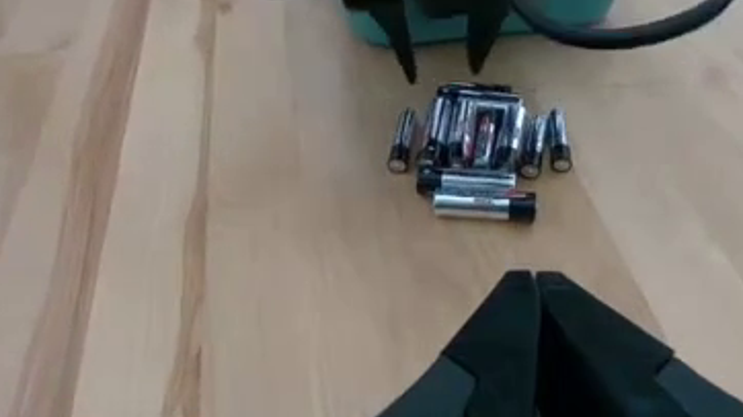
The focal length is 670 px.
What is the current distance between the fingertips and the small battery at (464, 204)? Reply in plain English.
The small battery at (464, 204) is 21.1 cm away.

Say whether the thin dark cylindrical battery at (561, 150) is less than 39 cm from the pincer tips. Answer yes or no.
yes

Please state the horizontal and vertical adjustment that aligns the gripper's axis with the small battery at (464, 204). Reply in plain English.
To line the gripper up with the small battery at (464, 204) in its own frame, it should move 1.5 cm to the left and 6.9 cm down.

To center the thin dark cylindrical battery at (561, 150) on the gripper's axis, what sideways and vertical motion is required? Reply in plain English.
Shift 3.5 cm to the right and 5.4 cm down.

